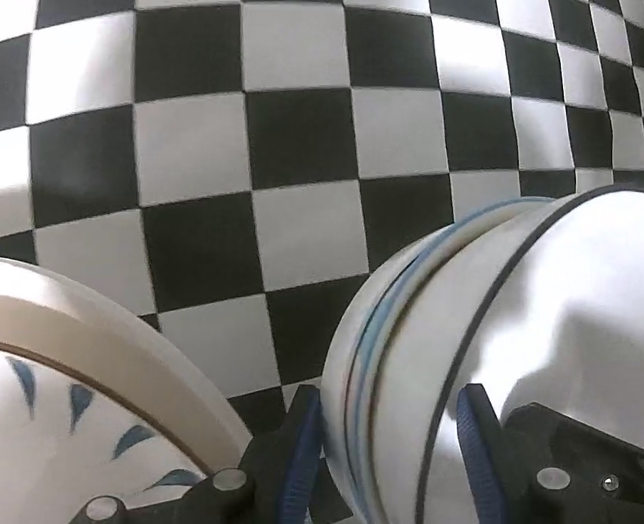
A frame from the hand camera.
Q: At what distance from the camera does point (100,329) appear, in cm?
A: Roughly 11cm from the viewpoint.
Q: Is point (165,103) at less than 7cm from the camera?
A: no
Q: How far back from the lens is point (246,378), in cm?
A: Approximately 17cm.
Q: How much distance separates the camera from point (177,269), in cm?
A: Estimated at 16cm.
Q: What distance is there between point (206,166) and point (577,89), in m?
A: Close to 0.21m.
